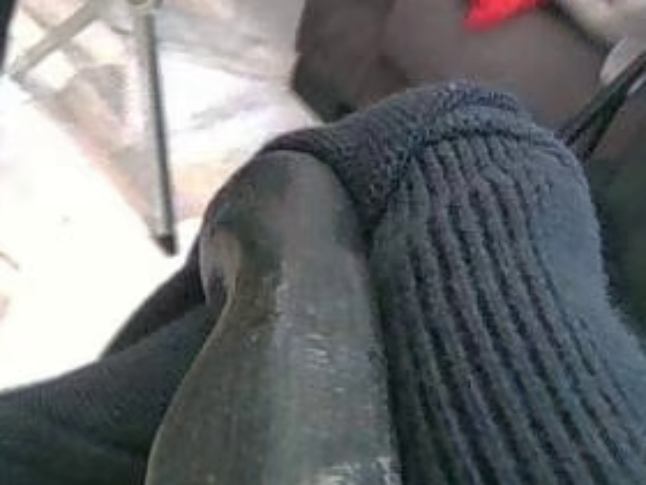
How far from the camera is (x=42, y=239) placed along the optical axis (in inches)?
46.15

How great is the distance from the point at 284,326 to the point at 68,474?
4.0cm

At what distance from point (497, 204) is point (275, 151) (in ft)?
0.103

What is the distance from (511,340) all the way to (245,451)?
1.9 centimetres

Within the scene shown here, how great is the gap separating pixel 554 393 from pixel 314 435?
0.049 feet

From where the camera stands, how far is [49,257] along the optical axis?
115.7 centimetres

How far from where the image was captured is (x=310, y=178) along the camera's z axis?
0.285ft

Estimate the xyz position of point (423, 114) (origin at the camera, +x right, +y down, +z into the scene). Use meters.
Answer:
(0.009, -0.012, 0.085)

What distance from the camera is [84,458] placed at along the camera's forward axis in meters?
0.094

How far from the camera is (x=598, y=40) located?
130.6 cm

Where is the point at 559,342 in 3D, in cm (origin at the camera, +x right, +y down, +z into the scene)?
(1.5, 0.6, 6.1)

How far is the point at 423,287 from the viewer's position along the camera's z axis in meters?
0.067

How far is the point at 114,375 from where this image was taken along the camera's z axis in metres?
0.099

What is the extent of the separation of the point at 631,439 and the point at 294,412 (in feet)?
0.067

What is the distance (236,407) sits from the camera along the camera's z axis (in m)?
0.060

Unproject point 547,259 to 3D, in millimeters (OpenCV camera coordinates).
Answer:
(16, 1, 68)

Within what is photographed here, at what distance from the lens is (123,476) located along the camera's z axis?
0.093 metres
